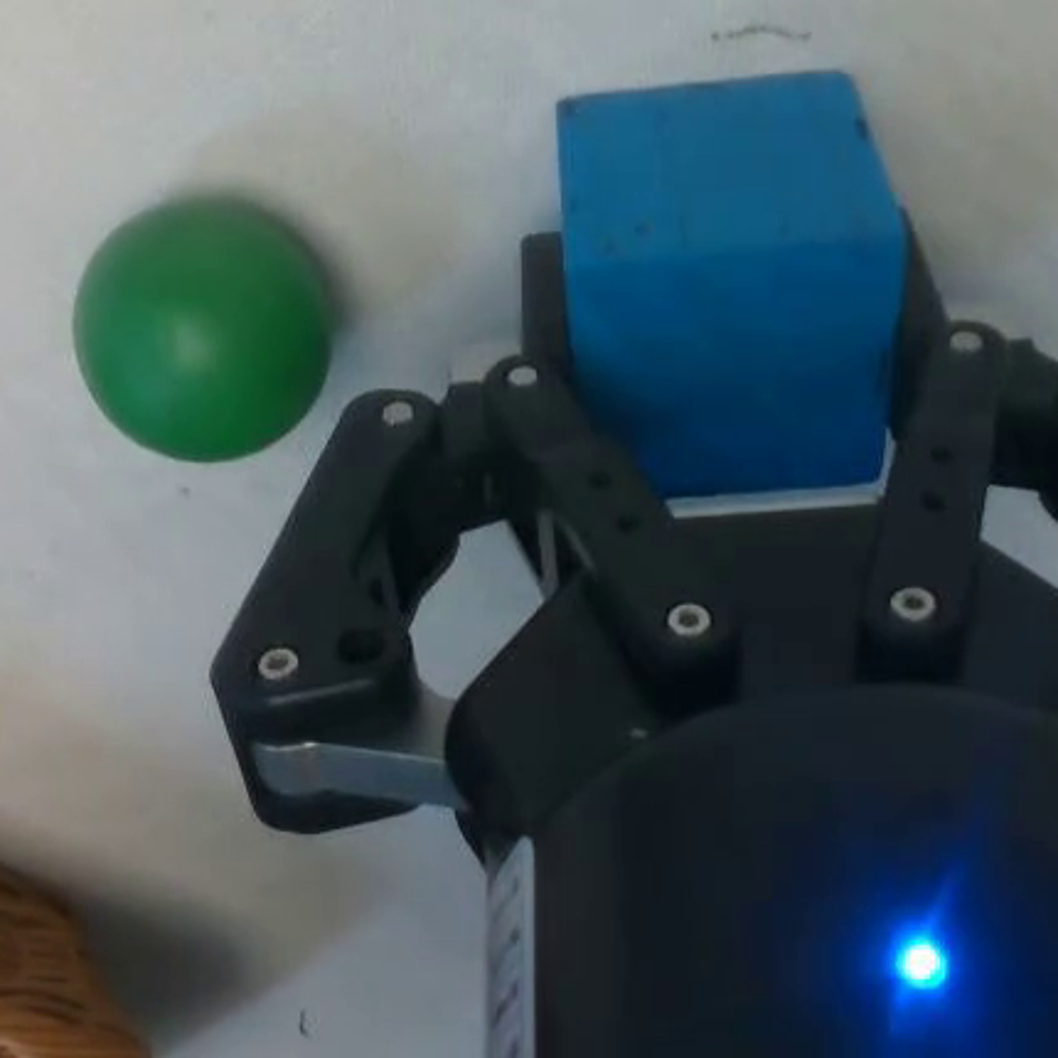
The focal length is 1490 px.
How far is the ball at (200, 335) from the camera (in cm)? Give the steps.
Actual size ≈ 4.4 cm
Opposite edges: (175, 458), (230, 198)
Apparent size = √((230 - 175)² + (458 - 198)²) = 266 px
Distance from the camera = focal length · actual size / apparent size = 1490 · 4.4 / 266 = 24.6 cm
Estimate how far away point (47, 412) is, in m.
0.30
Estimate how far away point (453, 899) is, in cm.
41.8
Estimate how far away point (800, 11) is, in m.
0.24
